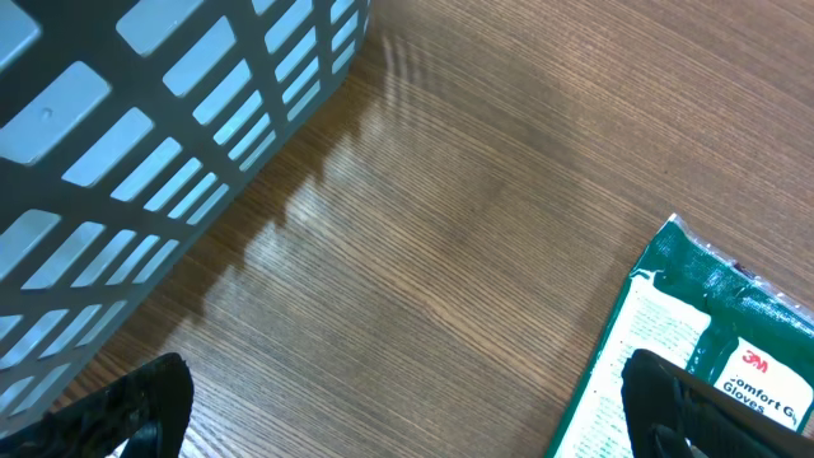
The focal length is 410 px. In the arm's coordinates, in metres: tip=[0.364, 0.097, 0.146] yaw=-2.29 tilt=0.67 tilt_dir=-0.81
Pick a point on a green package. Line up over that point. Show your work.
Green package: pixel (700, 312)
Where the gripper would land: (388, 340)
Error right in the image ~ 0.194 m
Error up in the image ~ 0.018 m
Image right, in the arm's axes = (cos(yaw), sin(yaw)) = (cos(-2.29), sin(-2.29)) = (-0.659, -0.752)
Image up, in the arm's axes = (-sin(yaw), cos(yaw)) = (0.752, -0.659)
Move = error right * image right + error up * image up = 0.194 * (-0.659, -0.752) + 0.018 * (0.752, -0.659) = (-0.114, -0.158) m
New position = tip + move = (0.364, 0.097) + (-0.114, -0.158) = (0.250, -0.061) m
Length of the move = sqrt((-0.114)**2 + (-0.158)**2) = 0.195 m
Lined up already (within 0.02 m)? 0.195 >= 0.02, so no
